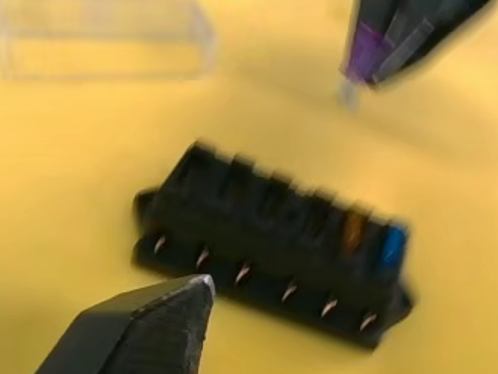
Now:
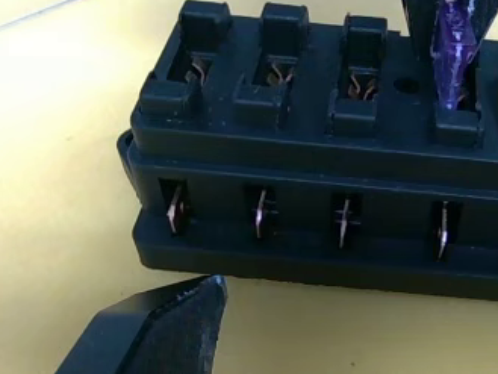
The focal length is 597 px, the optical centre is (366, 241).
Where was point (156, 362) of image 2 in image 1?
on the gripper
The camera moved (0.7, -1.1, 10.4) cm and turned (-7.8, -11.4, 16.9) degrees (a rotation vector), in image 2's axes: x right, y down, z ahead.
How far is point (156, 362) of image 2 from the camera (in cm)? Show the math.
Match in image 1: it moves with the camera, so can't triangulate
Estimated depth: about 7.1 cm
